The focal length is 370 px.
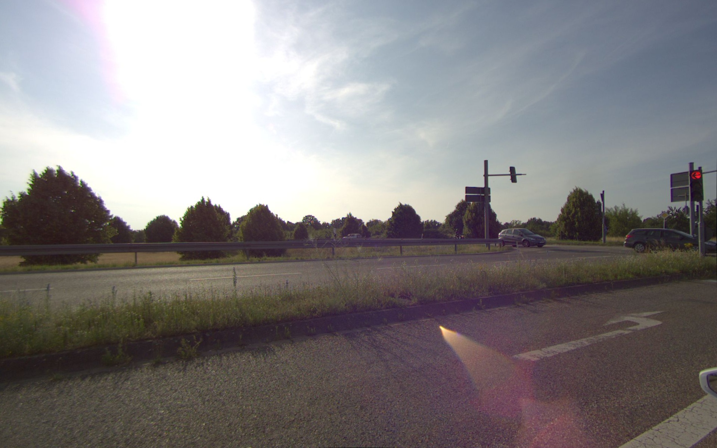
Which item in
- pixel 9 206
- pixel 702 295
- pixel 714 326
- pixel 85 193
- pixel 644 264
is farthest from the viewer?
pixel 85 193

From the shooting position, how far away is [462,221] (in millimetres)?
63351

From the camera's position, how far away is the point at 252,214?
145 ft

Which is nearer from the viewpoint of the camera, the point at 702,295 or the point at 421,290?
the point at 421,290

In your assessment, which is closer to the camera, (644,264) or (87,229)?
(644,264)

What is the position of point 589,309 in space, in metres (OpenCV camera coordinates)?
(4.15, 1.44, 6.68)

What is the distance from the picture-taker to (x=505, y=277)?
815 cm

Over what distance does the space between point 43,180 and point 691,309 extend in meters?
26.5

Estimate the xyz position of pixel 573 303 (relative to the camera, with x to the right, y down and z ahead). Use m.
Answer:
(4.10, 1.43, 7.10)

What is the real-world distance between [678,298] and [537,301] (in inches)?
124

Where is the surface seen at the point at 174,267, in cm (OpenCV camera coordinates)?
(-577, 121, 1135)

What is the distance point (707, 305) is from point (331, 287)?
7.23 meters

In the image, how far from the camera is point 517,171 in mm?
33341

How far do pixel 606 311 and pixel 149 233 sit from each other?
8549 cm

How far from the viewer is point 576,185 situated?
177 ft

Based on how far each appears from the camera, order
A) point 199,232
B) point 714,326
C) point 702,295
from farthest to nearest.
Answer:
1. point 199,232
2. point 702,295
3. point 714,326

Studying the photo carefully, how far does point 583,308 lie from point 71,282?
35.9ft

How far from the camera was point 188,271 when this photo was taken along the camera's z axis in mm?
10695

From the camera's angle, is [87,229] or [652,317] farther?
[87,229]

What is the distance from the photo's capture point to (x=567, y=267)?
32.6 ft

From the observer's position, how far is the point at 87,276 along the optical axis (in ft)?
31.1

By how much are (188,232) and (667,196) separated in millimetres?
44754

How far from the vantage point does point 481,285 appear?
299 inches
